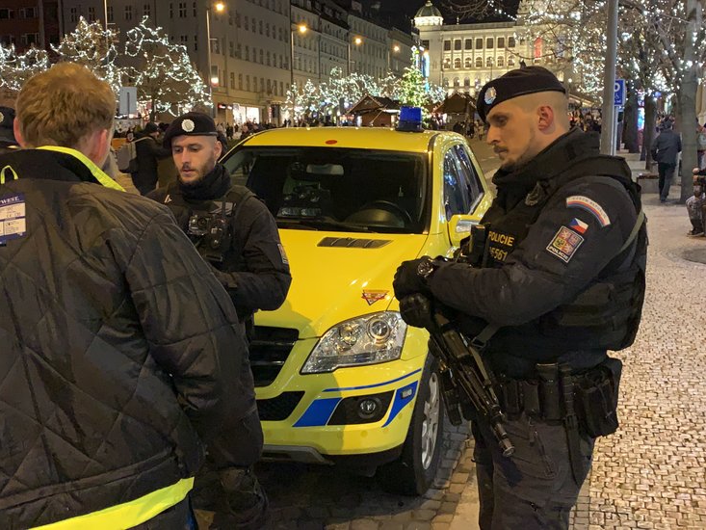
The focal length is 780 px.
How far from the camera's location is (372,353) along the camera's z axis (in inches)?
153

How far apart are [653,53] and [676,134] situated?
778cm

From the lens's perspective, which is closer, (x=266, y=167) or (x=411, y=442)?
(x=411, y=442)

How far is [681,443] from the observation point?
474 cm

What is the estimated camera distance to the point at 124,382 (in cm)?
188

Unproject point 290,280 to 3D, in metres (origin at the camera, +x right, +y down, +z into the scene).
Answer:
(-0.31, 0.08, 3.87)

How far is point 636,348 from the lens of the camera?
22.2 ft

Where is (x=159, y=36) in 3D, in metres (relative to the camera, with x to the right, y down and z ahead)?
(-14.69, -17.36, 59.44)

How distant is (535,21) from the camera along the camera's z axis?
28057 mm

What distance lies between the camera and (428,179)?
17.2 ft

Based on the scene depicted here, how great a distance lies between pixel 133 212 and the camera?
1944mm

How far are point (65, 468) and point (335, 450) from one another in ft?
6.90

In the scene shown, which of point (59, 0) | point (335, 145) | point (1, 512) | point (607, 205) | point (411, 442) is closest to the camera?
point (1, 512)

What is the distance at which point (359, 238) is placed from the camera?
15.7 ft

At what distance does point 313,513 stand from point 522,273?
230 centimetres

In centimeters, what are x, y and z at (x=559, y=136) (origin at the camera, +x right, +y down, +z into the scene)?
(70, -44, 266)

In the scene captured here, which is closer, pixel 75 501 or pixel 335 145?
pixel 75 501

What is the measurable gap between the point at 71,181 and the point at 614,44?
14991mm

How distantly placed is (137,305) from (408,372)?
2232 millimetres

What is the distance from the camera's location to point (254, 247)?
3.87 m

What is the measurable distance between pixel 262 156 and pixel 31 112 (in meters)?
3.70

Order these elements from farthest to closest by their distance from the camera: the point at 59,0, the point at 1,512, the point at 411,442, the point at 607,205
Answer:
the point at 59,0, the point at 411,442, the point at 607,205, the point at 1,512
